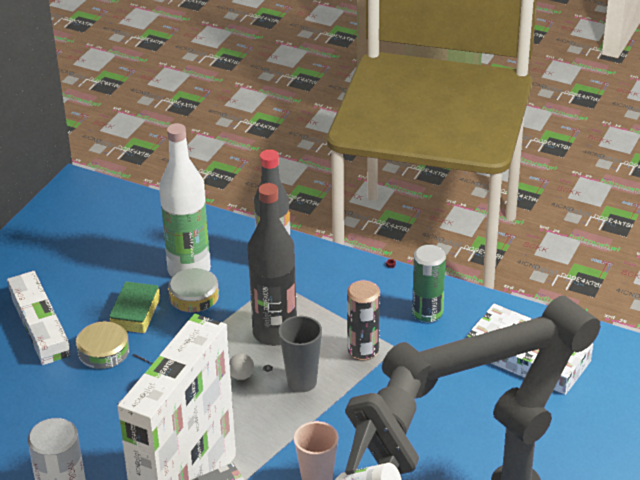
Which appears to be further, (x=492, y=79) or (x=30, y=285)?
(x=492, y=79)

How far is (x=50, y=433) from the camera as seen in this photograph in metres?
2.296

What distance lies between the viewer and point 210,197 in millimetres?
4245

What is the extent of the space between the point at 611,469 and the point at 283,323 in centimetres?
55.7

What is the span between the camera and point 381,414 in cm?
208.7

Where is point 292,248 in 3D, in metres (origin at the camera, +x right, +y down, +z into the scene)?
(-0.044, 0.014, 2.493)

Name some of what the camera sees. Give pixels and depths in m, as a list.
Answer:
- sponge (135, 306): 2.632 m

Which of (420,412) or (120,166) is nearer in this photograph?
(420,412)

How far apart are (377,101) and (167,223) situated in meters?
1.228

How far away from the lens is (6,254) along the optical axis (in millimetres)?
2793

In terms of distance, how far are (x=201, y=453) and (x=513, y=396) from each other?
0.464 metres

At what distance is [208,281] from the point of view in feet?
8.767

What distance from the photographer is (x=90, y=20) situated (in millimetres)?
4975

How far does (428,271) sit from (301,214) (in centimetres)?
164.4

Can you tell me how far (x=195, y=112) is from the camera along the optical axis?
4.563 m

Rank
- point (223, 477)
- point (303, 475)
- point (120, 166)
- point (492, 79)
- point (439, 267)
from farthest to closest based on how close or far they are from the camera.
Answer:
point (120, 166)
point (492, 79)
point (439, 267)
point (303, 475)
point (223, 477)

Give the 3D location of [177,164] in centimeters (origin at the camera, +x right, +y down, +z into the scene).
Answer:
(-23.8, -12.6, 259.3)

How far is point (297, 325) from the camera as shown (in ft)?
8.154
